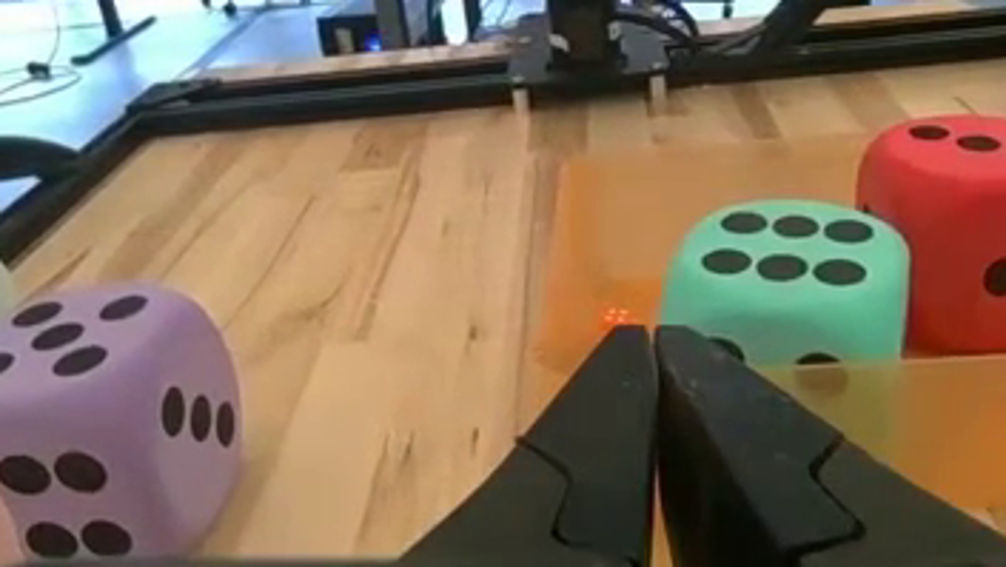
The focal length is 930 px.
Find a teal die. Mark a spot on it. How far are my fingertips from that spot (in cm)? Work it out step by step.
Where the fingertips would meet: at (661, 348), depth ~ 11.0 cm
Teal die: at (787, 280), depth ~ 30.7 cm
Ahead = object depth - fingertip depth = 30.7 - 11.0 = 19.7 cm
Right of the fingertips ~ 6.0 cm
Down from the fingertips ~ 1.2 cm
Distance = sqrt(ahead**2 + right**2 + down**2) = sqrt(19.7**2 + 6.0**2 + 1.2**2) = 20.6 cm
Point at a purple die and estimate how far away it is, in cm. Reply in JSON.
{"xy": [92, 394], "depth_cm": 29.3}
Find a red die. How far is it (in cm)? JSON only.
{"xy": [973, 180], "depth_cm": 35.9}
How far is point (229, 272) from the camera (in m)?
0.526
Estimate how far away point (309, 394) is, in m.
0.413
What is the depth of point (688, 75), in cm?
72.4
